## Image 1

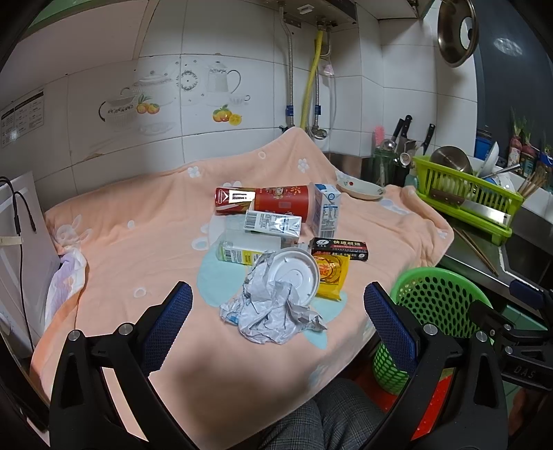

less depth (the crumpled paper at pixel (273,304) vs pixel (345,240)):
The crumpled paper at pixel (273,304)
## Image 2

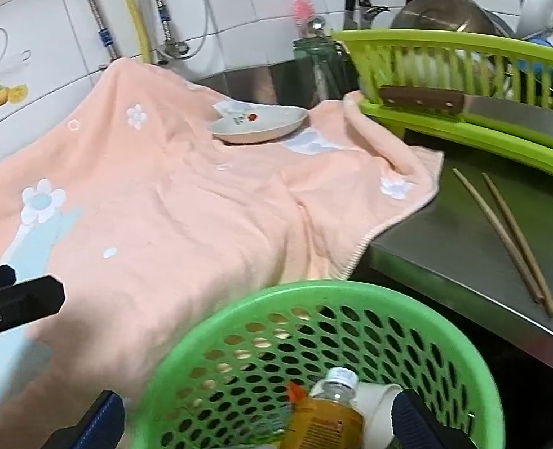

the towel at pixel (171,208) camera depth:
16.7in
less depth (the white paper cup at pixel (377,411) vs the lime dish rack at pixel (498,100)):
The white paper cup
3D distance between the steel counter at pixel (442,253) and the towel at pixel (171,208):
12.4in
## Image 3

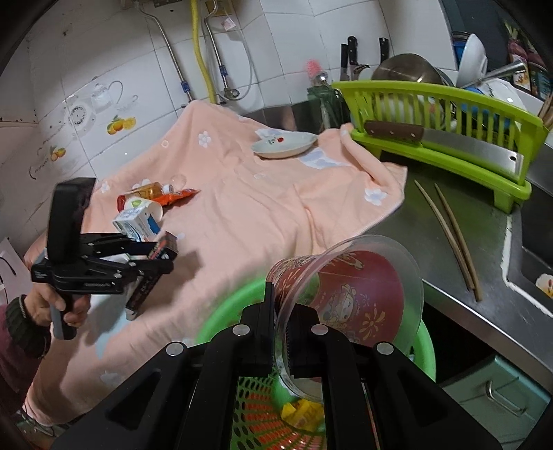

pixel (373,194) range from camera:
11.9in
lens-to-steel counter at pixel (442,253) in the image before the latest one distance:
10.9in
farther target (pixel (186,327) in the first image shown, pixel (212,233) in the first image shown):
Pixel (212,233) in the first image shown
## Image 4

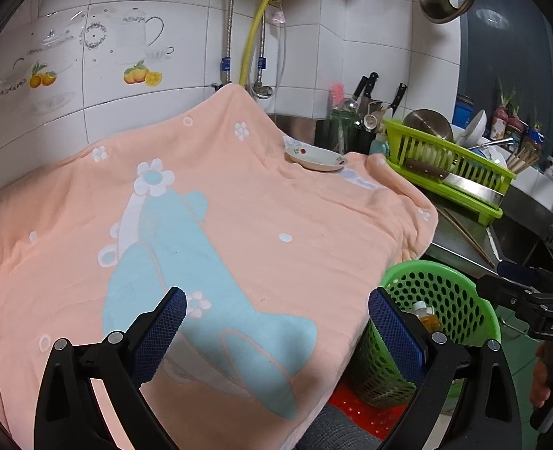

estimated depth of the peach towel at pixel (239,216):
15.3in
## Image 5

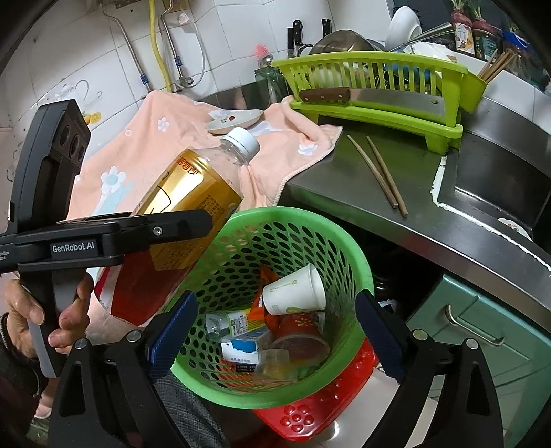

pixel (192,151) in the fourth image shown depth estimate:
19.7in
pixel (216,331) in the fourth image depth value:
8.3in
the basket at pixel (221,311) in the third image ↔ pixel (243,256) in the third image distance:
3.1in
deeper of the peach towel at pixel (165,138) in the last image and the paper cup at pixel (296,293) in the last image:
The peach towel
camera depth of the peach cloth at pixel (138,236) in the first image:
17.9in
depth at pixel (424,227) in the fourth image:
15.2in
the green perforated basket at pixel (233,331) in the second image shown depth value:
12.1in
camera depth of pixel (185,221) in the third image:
15.3in
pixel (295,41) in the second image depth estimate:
26.0in
